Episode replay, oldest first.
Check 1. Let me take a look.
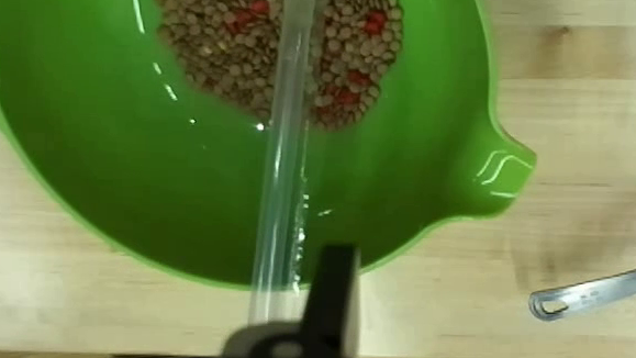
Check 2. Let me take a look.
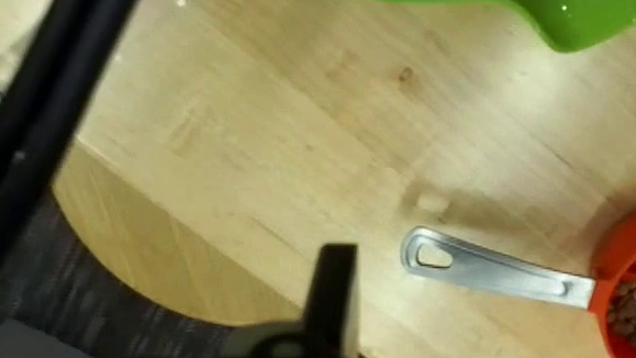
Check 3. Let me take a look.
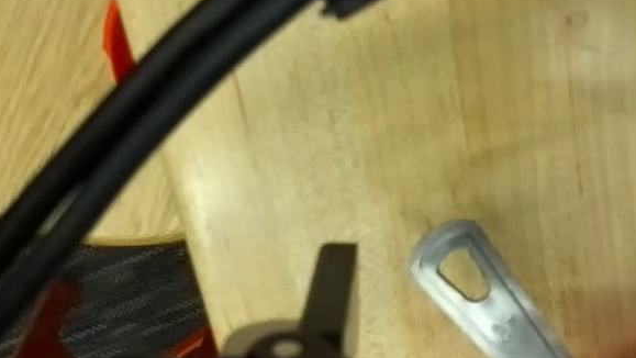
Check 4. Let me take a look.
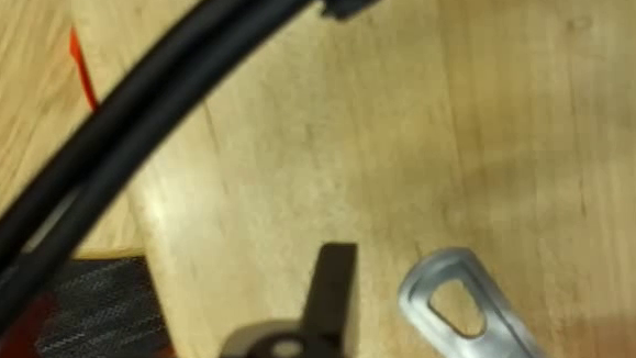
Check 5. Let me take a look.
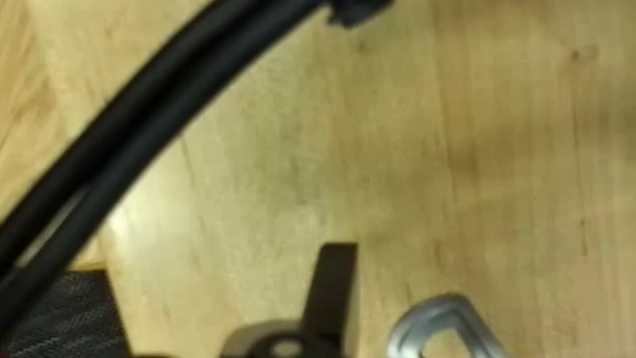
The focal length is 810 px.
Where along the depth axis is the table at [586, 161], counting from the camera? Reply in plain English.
The table at [586, 161] sits about 0.18 metres away.
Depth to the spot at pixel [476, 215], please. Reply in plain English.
About 0.19 metres.
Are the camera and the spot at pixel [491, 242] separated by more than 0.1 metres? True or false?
true
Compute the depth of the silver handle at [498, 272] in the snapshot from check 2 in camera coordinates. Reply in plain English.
0.30 metres.
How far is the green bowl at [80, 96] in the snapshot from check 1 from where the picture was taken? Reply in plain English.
The green bowl at [80, 96] in the snapshot from check 1 sits about 0.36 metres away.
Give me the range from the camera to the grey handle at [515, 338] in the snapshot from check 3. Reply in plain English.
Around 0.20 metres.
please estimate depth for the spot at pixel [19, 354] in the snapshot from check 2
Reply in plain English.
Roughly 1.57 metres from the viewpoint.
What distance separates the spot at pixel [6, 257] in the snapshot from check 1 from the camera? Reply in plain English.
0.47 metres, roughly.
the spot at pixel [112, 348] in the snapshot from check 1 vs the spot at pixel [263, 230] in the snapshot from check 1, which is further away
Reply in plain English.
It's the spot at pixel [112, 348] in the snapshot from check 1.
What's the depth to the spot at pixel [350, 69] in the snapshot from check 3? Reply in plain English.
0.21 metres or so.
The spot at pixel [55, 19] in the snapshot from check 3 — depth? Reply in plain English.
That's 0.53 metres.
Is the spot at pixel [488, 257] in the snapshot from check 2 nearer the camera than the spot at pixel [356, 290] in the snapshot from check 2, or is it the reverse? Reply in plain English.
The spot at pixel [356, 290] in the snapshot from check 2, I think.
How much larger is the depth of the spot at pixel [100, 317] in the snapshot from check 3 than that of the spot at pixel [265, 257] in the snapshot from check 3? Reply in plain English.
Roughly 1.11 metres.
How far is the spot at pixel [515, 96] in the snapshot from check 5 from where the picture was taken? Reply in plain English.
About 0.18 metres.
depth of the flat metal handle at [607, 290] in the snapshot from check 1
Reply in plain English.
Close to 0.39 metres.
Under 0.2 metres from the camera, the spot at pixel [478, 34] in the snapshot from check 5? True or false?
true
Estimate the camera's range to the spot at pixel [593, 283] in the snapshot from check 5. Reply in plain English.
It's 0.19 metres away.
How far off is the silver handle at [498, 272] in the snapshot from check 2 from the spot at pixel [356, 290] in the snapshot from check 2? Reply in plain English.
approx 0.18 metres
